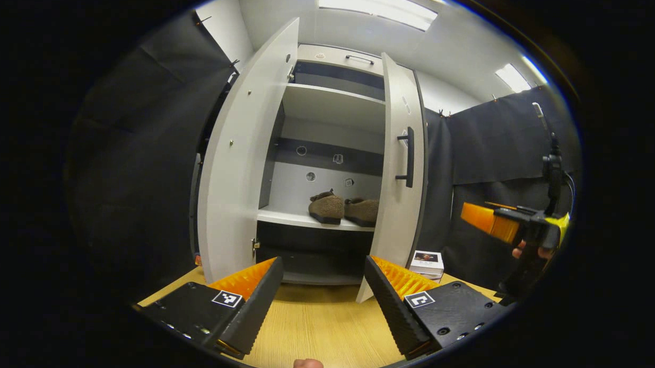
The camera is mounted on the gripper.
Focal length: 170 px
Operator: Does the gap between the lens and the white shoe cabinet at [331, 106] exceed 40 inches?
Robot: no
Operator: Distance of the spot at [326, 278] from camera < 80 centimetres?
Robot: yes
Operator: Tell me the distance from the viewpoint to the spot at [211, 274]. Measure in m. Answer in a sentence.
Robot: Measured from the camera, the spot at [211, 274] is 0.148 metres away.
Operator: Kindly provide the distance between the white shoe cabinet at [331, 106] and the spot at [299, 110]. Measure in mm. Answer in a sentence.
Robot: The Euclidean distance from the white shoe cabinet at [331, 106] to the spot at [299, 110] measures 141 millimetres.
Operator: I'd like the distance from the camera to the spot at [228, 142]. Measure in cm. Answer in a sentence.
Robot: Measured from the camera, the spot at [228, 142] is 18.7 centimetres away.
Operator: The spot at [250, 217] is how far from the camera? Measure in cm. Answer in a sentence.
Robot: Measured from the camera, the spot at [250, 217] is 35.5 centimetres away.
